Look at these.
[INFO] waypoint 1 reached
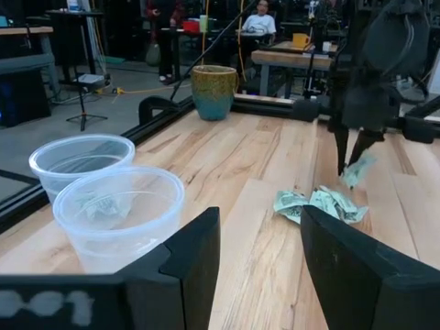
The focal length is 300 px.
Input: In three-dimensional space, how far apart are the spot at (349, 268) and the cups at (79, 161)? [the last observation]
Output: Roughly 364 mm.
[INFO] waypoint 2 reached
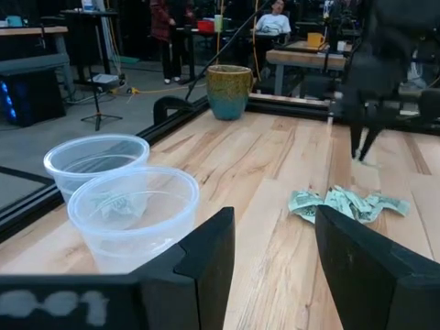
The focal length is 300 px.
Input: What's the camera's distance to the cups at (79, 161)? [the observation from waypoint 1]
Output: 371 mm or so.
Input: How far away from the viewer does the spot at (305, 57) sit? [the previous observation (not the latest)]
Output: Roughly 1866 mm from the viewpoint.
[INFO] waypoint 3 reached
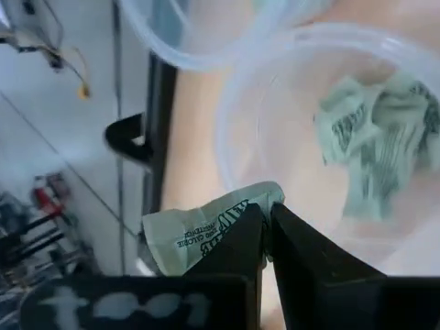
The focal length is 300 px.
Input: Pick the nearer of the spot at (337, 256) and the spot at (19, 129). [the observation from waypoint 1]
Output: The spot at (337, 256).
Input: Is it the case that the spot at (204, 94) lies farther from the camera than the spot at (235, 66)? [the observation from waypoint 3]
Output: Yes.
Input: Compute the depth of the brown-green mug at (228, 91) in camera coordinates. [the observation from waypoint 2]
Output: It's roughly 668 mm from the lens.
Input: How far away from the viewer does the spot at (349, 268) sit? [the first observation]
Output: 69 mm or so.
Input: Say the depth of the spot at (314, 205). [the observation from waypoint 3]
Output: Roughly 219 mm.
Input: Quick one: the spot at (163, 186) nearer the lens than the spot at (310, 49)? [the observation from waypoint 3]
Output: No.
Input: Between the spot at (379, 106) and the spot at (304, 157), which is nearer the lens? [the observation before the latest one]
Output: Closer: the spot at (379, 106)
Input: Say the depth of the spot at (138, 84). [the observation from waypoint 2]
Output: Depth: 4131 mm.
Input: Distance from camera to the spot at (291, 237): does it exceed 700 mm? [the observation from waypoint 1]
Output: No.
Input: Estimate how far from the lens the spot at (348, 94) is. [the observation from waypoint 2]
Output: Roughly 349 mm.
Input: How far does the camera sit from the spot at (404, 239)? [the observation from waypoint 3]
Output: Depth: 180 mm.
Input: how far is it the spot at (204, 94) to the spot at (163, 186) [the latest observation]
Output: I'd say 152 mm.
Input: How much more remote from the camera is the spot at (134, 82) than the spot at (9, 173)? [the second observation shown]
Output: It's 2067 mm farther away.
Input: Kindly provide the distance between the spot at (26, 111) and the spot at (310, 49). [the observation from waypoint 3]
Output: Just about 3118 mm.
